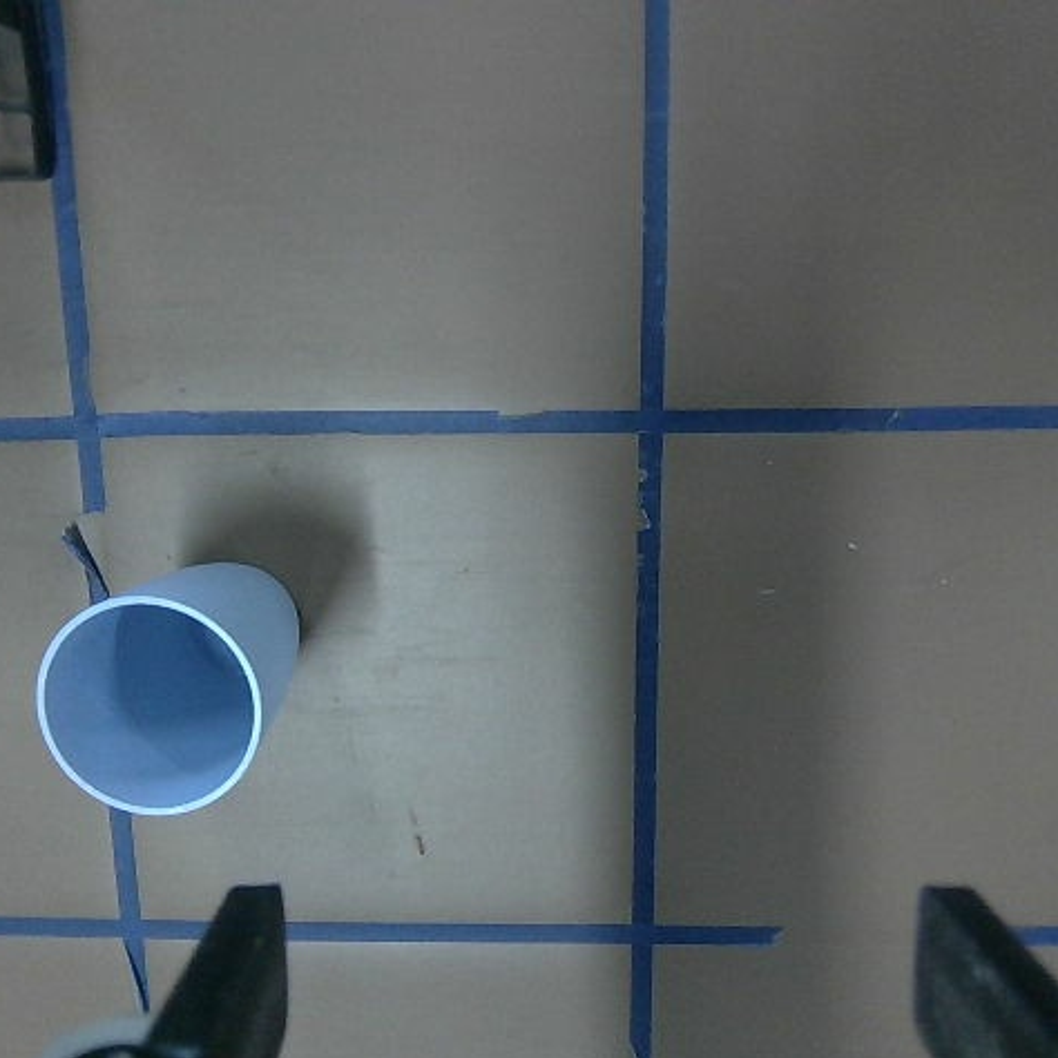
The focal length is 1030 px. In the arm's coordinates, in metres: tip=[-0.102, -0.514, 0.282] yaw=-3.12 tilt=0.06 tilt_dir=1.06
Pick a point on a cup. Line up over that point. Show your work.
Cup: at (161, 686)
Where the gripper would land: (565, 564)
Gap right in the image: about -0.169 m
Gap up in the image: about -0.043 m
Image right, in the arm's axes = (cos(yaw), sin(yaw)) = (cos(-3.12), sin(-3.12)) = (-1.000, -0.022)
Image up, in the arm's axes = (-sin(yaw), cos(yaw)) = (0.022, -1.000)
Move = gap right * image right + gap up * image up = -0.169 * (-1.000, -0.022) + (-0.043) * (0.022, -1.000) = (0.168, 0.047) m
New position = tip + move = (-0.102, -0.514) + (0.168, 0.047) = (0.066, -0.467) m
Length of the move = sqrt(0.168^2 + 0.047^2) = 0.174 m
Lined up before moving (within 0.02 m)? 0.174 >= 0.02, so no
